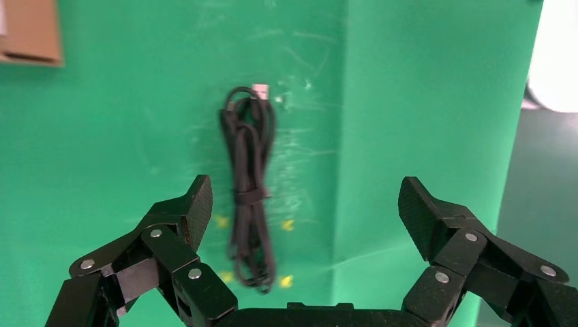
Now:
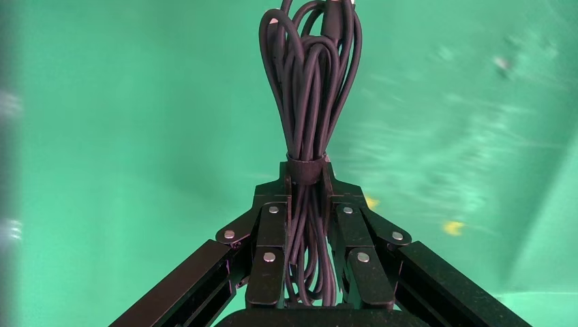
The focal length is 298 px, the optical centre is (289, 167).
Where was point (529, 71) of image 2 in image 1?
[296, 110]
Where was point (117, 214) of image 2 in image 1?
hidden
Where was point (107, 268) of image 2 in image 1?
out of view
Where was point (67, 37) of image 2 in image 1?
out of view
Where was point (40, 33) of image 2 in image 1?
out of view
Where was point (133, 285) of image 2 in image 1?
out of view
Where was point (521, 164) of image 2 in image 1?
[314, 171]
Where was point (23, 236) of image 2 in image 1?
out of view
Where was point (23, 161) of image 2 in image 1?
out of view
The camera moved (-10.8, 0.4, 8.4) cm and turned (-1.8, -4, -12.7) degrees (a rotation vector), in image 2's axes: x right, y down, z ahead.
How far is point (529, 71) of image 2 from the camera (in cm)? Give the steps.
In image 1: (296, 110)
Lens distortion: small
With the camera's turn undone = (296, 110) rotated by (1.8, 4, 12.7) degrees = (330, 105)
Parallax in x = 330 - 529 = -199 px
Pixels from centre = 330 - 289 = 41 px
Depth = (focal length × move right - pixels from centre × move ahead) / parallax = (298 × (-10.8) - 41 × 8.4) / (-199) = (-3218.4 - 344.4) / (-199) = -3562.8 / (-199) = 17.9 cm
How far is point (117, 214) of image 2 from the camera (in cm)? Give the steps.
In image 1: hidden, so can't triangulate
Depth by eye ≈ 24.9 cm
